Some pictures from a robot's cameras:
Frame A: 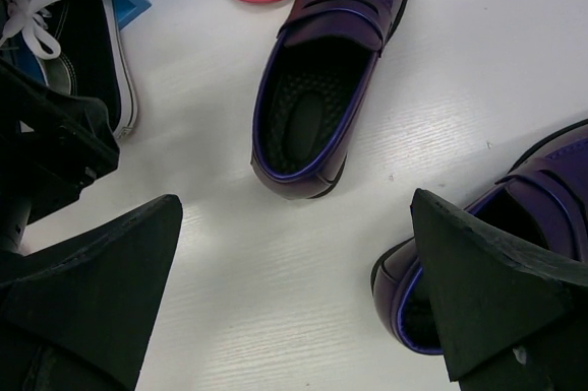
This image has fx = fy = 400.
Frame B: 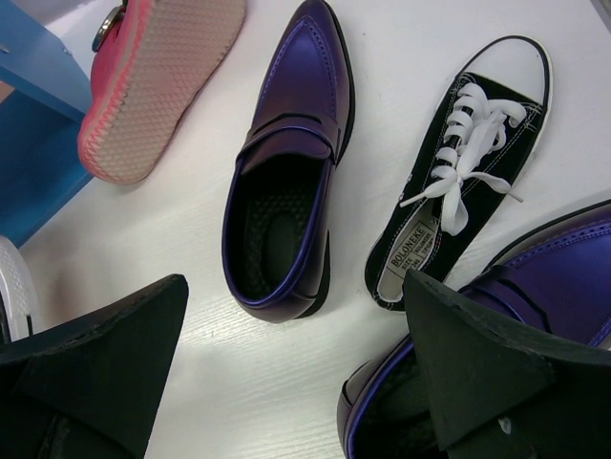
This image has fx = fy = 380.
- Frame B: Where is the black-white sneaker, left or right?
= right
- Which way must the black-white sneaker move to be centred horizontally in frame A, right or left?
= right
